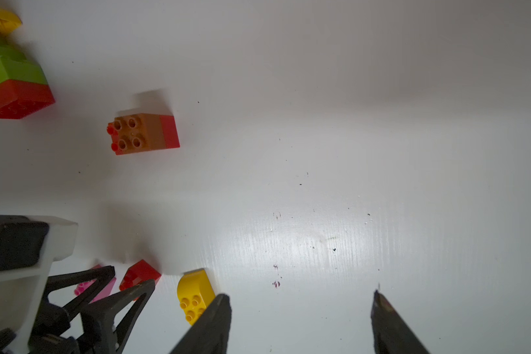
How far is it, along the gripper's heading, from the fingertips to the brown-and-red brick near column 144, row 133?
[A] 1 in
[B] 5 in
[C] 3 in
B
How far is the brown-and-red brick near column 144, row 133 laterally from where the fingertips are?
[A] 6 in to the left
[B] 6 in to the right
A
